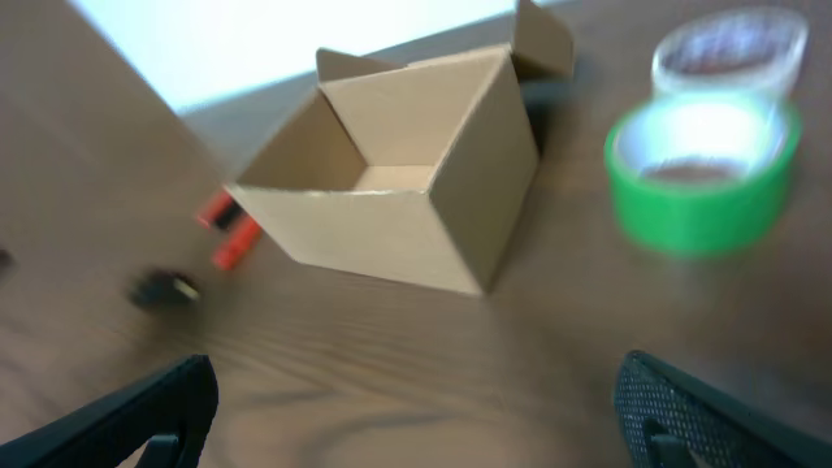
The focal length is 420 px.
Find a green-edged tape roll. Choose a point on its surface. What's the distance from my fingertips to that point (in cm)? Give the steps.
Where the fingertips would meet: pixel (411, 386), depth ≈ 9.5 cm
Green-edged tape roll: pixel (683, 219), depth ≈ 22.3 cm
Forward = object depth - fingertip depth = 22.3 - 9.5 = 12.8 cm
Right of the fingertips ≈ 14.5 cm
Down from the fingertips ≈ -4.2 cm
Total distance = sqrt(forward^2 + right^2 + down^2) = sqrt(12.8^2 + 14.5^2 + (-4.2)^2) = 19.8 cm
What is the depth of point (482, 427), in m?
0.224
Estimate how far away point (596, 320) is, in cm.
23.6
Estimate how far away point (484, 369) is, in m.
0.245
